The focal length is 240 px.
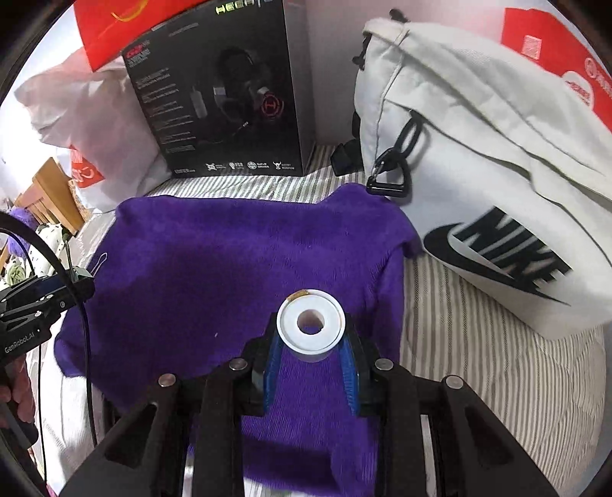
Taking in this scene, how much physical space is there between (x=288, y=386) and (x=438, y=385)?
0.112 m

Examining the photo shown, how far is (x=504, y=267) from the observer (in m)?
0.130

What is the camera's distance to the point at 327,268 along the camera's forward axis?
0.197m

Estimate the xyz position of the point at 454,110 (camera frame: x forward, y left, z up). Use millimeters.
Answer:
(111, -96, 100)

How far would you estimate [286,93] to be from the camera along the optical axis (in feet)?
0.617

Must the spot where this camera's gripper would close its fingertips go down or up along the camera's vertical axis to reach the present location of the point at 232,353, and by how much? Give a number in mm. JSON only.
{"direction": "down", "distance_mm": 35}

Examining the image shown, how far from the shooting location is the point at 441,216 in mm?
149

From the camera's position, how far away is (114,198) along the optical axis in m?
0.263

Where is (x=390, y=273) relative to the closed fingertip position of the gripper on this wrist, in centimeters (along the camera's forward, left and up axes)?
(3.1, -5.6, 2.7)

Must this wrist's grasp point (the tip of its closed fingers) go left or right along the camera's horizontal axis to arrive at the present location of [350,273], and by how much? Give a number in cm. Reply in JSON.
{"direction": "right", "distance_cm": 3.1}

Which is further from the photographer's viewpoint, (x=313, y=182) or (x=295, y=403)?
(x=313, y=182)

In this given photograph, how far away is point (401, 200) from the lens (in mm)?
169

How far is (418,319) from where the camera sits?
0.565 feet

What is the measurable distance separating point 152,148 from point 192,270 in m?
0.217

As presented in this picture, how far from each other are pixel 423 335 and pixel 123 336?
27.9 centimetres

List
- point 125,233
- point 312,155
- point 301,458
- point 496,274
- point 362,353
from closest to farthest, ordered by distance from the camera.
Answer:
1. point 362,353
2. point 301,458
3. point 496,274
4. point 125,233
5. point 312,155

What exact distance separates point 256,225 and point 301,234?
0.148ft

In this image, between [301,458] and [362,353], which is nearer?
[362,353]

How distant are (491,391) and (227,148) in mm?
376

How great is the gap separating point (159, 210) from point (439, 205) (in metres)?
0.281

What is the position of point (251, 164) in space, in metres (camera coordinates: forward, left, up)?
(0.274, 0.076, 0.121)

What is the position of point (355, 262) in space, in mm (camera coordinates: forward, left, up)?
(195, -37, -2)

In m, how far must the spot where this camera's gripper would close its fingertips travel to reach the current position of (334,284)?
0.065

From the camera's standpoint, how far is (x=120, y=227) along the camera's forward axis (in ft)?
0.732

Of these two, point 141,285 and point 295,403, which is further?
point 141,285

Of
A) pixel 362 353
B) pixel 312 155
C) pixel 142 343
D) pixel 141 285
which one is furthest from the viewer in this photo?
pixel 312 155

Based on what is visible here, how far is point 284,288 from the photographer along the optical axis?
0.191 metres
